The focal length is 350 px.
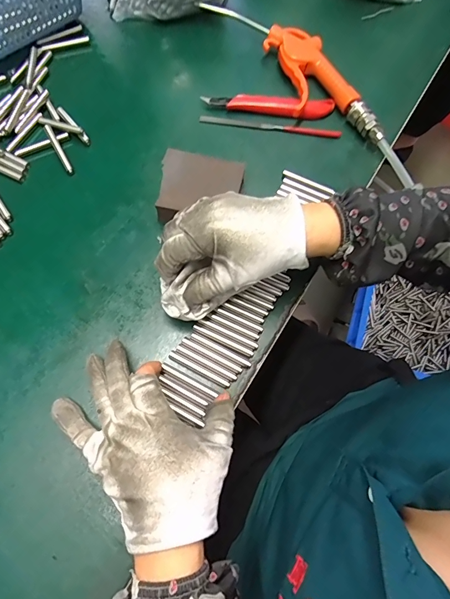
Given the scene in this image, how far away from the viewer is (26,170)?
0.37 meters

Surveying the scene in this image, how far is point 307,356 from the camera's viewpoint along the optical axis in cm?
43.0

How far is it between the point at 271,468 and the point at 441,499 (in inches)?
9.54

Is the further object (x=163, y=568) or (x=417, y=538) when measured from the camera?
(x=163, y=568)

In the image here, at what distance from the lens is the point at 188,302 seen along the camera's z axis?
28.4 cm

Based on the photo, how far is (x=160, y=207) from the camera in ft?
1.10

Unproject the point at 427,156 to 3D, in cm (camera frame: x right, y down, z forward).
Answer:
(74.0, -52.5, 128.9)

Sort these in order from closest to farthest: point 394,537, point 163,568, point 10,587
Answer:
point 394,537, point 163,568, point 10,587

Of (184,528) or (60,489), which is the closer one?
(184,528)

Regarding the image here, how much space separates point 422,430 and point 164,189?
0.946 ft

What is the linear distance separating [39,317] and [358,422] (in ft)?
1.00

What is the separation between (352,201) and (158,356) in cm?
20.5

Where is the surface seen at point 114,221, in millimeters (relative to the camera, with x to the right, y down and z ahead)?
(-111, -79, 355)

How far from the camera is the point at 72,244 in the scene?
1.134 ft

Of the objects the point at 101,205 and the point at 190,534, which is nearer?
the point at 190,534

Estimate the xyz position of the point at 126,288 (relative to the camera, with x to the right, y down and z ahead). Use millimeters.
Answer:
(-93, -11, 332)

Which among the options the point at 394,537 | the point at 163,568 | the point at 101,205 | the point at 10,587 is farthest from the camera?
the point at 101,205

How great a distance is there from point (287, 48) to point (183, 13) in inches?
5.76

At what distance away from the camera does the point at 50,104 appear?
392 mm

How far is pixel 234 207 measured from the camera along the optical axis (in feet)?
0.85

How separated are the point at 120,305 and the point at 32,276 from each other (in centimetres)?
8.9

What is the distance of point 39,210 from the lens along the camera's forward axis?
1.168 ft

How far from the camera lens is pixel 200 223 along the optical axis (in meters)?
0.26
